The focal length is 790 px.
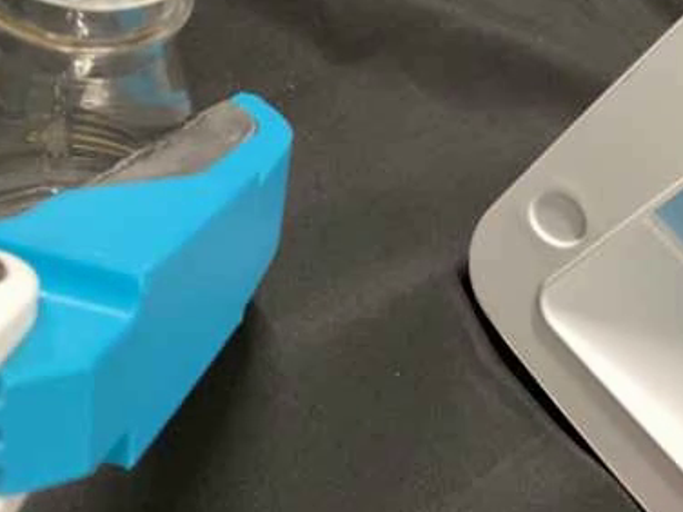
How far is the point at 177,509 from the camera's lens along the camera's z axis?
185 mm

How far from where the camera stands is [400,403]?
8.64 inches

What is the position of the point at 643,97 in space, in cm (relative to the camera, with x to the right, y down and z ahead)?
(6.8, -3.6, 17.4)

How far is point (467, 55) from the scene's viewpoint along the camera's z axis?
302 mm

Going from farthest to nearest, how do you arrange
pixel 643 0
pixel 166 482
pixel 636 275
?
pixel 643 0 > pixel 636 275 > pixel 166 482

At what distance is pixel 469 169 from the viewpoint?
27.4cm

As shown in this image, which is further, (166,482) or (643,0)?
(643,0)

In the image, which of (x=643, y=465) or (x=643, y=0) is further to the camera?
(x=643, y=0)

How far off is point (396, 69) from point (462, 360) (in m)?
0.111

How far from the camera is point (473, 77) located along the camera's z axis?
29.8cm

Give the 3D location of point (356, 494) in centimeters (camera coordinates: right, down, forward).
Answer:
(0.4, 5.9, 20.2)

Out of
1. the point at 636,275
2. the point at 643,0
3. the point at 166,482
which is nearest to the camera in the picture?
the point at 166,482

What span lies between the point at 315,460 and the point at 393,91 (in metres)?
0.135

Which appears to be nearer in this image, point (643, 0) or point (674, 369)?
point (674, 369)

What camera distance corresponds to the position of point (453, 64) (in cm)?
29.7

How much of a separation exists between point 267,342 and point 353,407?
2.9 cm

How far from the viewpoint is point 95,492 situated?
0.596 ft

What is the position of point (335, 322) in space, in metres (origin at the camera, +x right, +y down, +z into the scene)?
(-0.002, 0.018, 0.223)

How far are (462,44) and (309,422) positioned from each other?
169mm

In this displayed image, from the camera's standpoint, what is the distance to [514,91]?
30.3cm

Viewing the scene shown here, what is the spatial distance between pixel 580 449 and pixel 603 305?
43mm

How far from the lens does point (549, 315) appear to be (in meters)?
0.222

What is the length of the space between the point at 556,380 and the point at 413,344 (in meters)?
0.043
